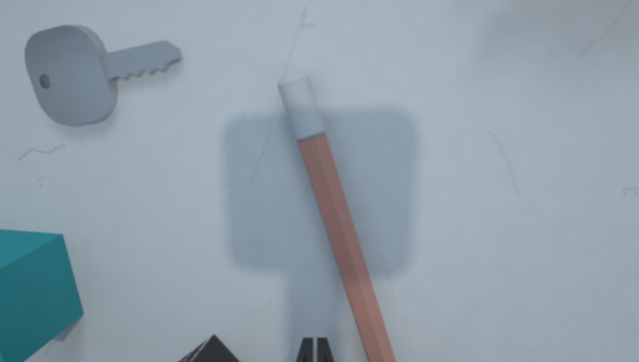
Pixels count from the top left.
**Range to the pencil near [339, 227]? Use a full sentence.**
The range from the camera to the pencil near [339, 227] is 11.4 cm.

**I want to know how far the key near [85, 71] is from the camera. Use a full sentence.**
The estimated depth of the key near [85, 71] from the camera is 12.5 cm.

**Estimate the camera's range to the cube near [3, 298]. Use a full sentence.**
The z-distance from the camera to the cube near [3, 298] is 13.2 cm.

**Of pixel [102, 105] and pixel [36, 228], which one is farther from the camera? Use a full sentence.**
In this photo, of pixel [36, 228] and pixel [102, 105], the more distant one is pixel [36, 228].

